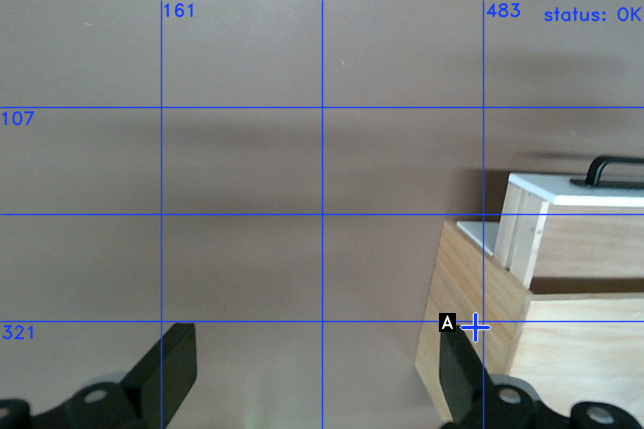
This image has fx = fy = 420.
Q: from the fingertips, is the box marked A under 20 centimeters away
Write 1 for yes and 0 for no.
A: 0
